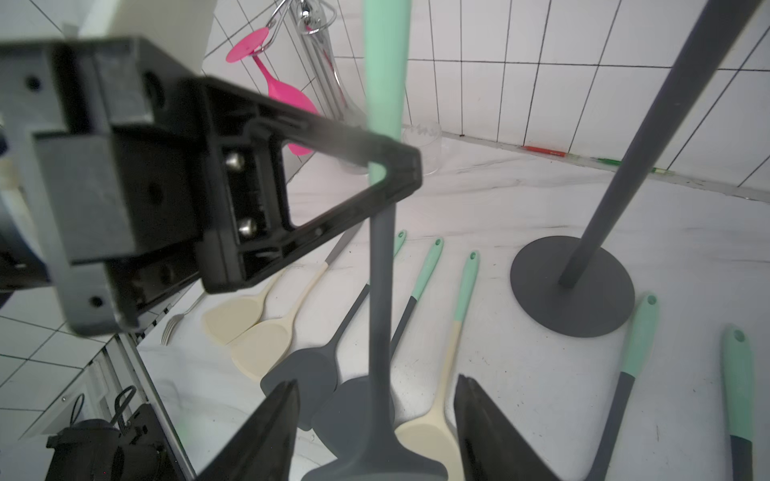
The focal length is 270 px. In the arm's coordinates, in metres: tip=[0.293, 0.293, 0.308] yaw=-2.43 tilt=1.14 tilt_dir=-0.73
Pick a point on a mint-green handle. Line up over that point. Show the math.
Mint-green handle: at (645, 314)
Spot straight below the gripper: (439, 445)
Offset right in the picture: about 0.260 m
Offset up in the picture: about 0.118 m
Picture right, in the arm's axes = (cos(yaw), sin(yaw)) = (cos(-2.43), sin(-2.43)) = (-0.757, -0.653)
Picture up, in the arm's axes = (-sin(yaw), cos(yaw)) = (0.653, -0.757)
Move = offset right * picture right + offset up * picture up = 0.260 * (-0.757, -0.653) + 0.118 * (0.653, -0.757) = (-0.120, -0.259) m
Goal = tip + move = (0.293, 0.293) + (-0.120, -0.259) = (0.173, 0.034) m
Length of the move = sqrt((-0.120)^2 + (-0.259)^2) = 0.285 m
Lined up before the move (within 0.02 m)? 0.285 >= 0.02, so no
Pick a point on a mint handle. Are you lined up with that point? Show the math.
Mint handle: at (434, 253)
Spot straight below the gripper: (439, 445)
Offset right in the picture: about 0.025 m
Offset up in the picture: about 0.244 m
Picture right, in the arm's axes = (cos(yaw), sin(yaw)) = (cos(-2.43), sin(-2.43)) = (-0.757, -0.653)
Picture up, in the arm's axes = (-sin(yaw), cos(yaw)) = (0.653, -0.757)
Move = offset right * picture right + offset up * picture up = 0.025 * (-0.757, -0.653) + 0.244 * (0.653, -0.757) = (0.140, -0.201) m
Goal = tip + move = (0.293, 0.293) + (0.140, -0.201) = (0.433, 0.092) m
Length of the move = sqrt(0.140^2 + (-0.201)^2) = 0.245 m
Lined up (within 0.02 m)? 0.245 >= 0.02, so no
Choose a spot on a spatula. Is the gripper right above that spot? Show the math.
Spatula: at (309, 366)
Spot straight below the gripper: (439, 445)
Offset right in the picture: about -0.177 m
Offset up in the picture: about 0.088 m
Picture right, in the arm's axes = (cos(yaw), sin(yaw)) = (cos(-2.43), sin(-2.43)) = (-0.757, -0.653)
Picture up, in the arm's axes = (-sin(yaw), cos(yaw)) = (0.653, -0.757)
Move = offset right * picture right + offset up * picture up = -0.177 * (-0.757, -0.653) + 0.088 * (0.653, -0.757) = (0.191, 0.049) m
Goal = tip + move = (0.293, 0.293) + (0.191, 0.049) = (0.484, 0.342) m
Length of the move = sqrt(0.191^2 + 0.049^2) = 0.197 m
Lined up (within 0.02 m)? 0.197 >= 0.02, so no
